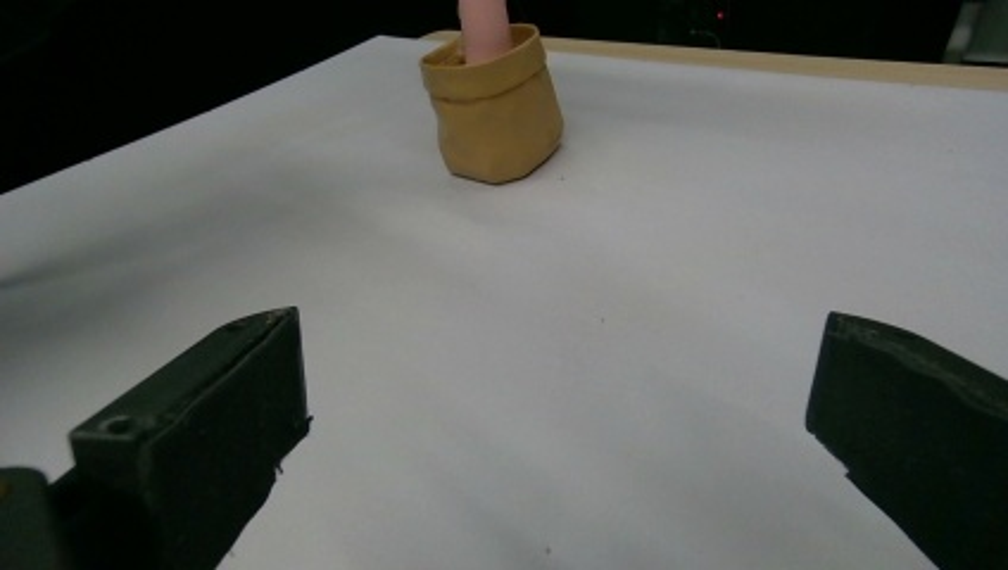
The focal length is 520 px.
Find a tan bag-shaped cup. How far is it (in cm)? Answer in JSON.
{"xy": [495, 103], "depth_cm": 29.4}
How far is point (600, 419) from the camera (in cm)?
19.0
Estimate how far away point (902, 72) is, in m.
0.384
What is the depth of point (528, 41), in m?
0.293
